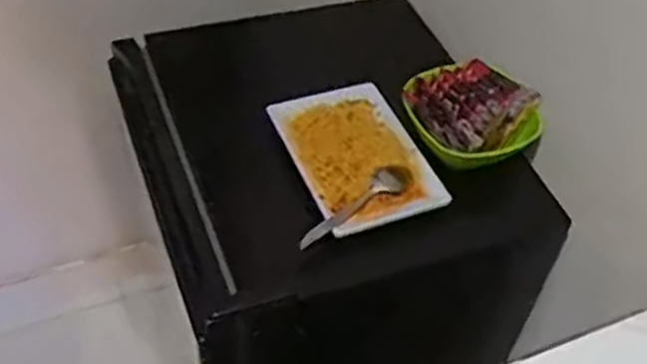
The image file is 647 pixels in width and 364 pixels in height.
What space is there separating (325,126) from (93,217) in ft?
2.905

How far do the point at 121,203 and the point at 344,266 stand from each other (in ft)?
3.226

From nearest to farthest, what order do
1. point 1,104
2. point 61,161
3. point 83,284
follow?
point 1,104 → point 61,161 → point 83,284

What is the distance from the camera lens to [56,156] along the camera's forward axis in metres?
1.519

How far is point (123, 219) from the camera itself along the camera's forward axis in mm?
1690

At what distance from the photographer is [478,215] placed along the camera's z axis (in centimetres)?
82.1

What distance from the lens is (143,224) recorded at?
5.607 feet

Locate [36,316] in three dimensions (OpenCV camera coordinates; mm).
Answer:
(-621, 293, 1667)

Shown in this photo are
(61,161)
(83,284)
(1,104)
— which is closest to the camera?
(1,104)

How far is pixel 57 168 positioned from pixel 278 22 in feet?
2.214

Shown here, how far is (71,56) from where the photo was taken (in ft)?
4.573

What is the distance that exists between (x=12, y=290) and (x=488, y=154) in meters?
1.138

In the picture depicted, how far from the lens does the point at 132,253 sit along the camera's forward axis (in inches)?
67.95

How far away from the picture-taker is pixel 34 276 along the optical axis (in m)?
1.607

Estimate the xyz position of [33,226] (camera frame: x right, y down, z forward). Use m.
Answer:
(-0.578, 0.091, 1.541)

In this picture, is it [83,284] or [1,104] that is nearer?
[1,104]

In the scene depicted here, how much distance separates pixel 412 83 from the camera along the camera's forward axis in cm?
90.1

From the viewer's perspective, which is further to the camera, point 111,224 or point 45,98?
point 111,224

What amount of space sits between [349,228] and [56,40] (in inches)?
30.86

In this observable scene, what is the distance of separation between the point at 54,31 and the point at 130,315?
729mm

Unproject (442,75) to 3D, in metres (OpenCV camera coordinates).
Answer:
(0.144, -0.129, 0.922)

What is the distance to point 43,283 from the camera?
1.625 m

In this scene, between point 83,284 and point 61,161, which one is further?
point 83,284
